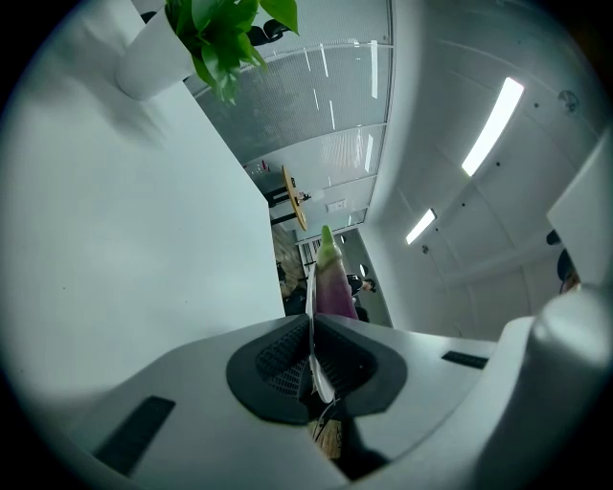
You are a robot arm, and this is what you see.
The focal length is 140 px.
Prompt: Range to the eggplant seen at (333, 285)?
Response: From the lens, the eggplant seen at (333, 285) is about 13 cm away.

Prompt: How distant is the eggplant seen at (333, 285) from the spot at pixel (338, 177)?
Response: The spot at pixel (338, 177) and the eggplant seen at (333, 285) sit about 280 cm from each other.

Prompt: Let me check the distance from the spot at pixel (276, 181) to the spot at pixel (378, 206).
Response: The spot at pixel (378, 206) lies at a distance from the spot at pixel (276, 181) of about 285 cm.

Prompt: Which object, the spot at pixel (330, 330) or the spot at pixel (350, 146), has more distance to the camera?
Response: Between the spot at pixel (330, 330) and the spot at pixel (350, 146), the one lying at greater depth is the spot at pixel (350, 146).

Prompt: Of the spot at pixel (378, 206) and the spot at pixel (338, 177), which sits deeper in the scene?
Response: Ranking the spot at pixel (378, 206) and the spot at pixel (338, 177) by depth, the farther comes out as the spot at pixel (378, 206).

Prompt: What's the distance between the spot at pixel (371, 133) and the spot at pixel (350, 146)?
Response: The spot at pixel (371, 133) and the spot at pixel (350, 146) sit about 40 cm from each other.

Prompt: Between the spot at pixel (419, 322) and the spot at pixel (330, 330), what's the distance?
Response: The spot at pixel (419, 322) and the spot at pixel (330, 330) sit about 477 cm from each other.

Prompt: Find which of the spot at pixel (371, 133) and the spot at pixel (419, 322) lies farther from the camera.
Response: From the camera's viewpoint, the farther of the spot at pixel (371, 133) and the spot at pixel (419, 322) is the spot at pixel (419, 322).

